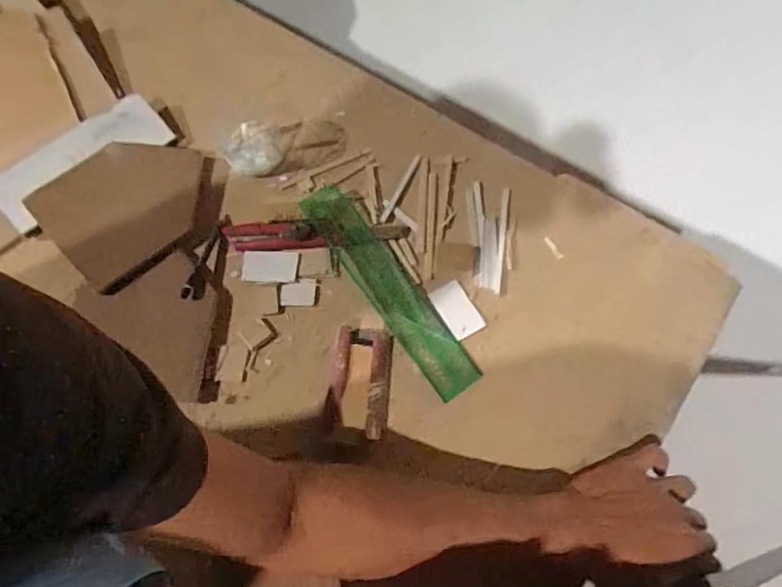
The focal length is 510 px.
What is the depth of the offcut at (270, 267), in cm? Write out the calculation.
Endpoints: (241, 267), (298, 267)
True size ~ 5.7 cm
Size in the image = 298 - 241 = 57 px
Depth = focal length * true size / size in the image = 510 * 5.7 / 57 = 51.0 cm
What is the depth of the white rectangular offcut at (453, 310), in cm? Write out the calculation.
Endpoints: (439, 286), (472, 334)
True size ~ 5.7 cm
Size in the image = sqrt((472 - 439)**2 + (334 - 286)**2) = 58 px
Depth = focal length * true size / size in the image = 510 * 5.7 / 58 = 50.1 cm
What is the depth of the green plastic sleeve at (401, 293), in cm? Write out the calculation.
Endpoints: (316, 189), (466, 389)
True size ~ 24.4 cm
Size in the image = sqrt((466 - 316)**2 + (389 - 189)**2) = 250 px
Depth = focal length * true size / size in the image = 510 * 24.4 / 250 = 49.8 cm
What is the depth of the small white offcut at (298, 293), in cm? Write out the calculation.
Endpoints: (279, 293), (317, 293)
True size ~ 3.8 cm
Size in the image = 317 - 279 = 38 px
Depth = focal length * true size / size in the image = 510 * 3.8 / 38 = 51.0 cm
